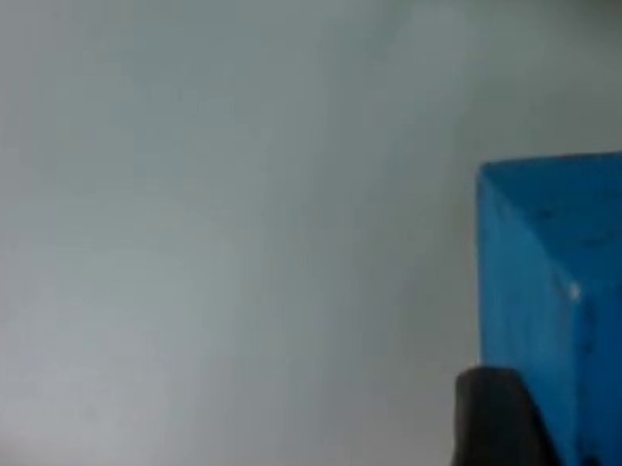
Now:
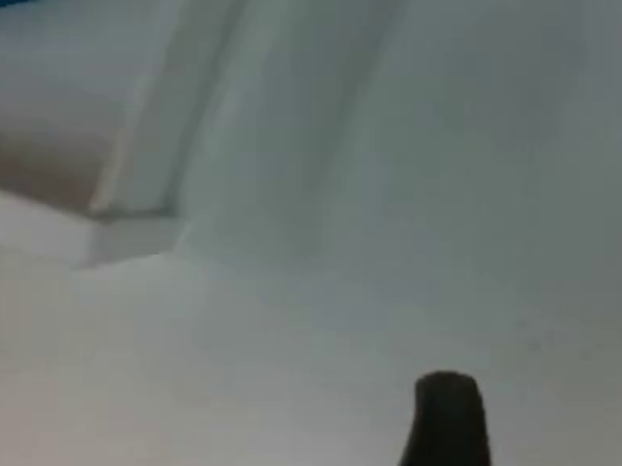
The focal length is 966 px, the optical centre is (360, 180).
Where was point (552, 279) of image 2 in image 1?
out of view
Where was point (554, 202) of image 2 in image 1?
out of view
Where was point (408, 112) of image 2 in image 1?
out of view
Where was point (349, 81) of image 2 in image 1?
out of view
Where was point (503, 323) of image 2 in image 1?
out of view
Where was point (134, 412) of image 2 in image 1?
out of view
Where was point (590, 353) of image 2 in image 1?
out of view
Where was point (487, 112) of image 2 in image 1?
out of view
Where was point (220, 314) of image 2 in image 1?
out of view
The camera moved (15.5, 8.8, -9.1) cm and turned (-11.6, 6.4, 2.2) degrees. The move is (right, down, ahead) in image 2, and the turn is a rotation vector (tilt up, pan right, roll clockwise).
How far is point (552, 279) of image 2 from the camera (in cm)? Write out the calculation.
Same point in image 1: out of view, so can't triangulate
Estimated depth ≈ 29.9 cm
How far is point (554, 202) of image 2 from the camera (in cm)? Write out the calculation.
Same point in image 1: out of view, so can't triangulate
Estimated depth ≈ 30.3 cm
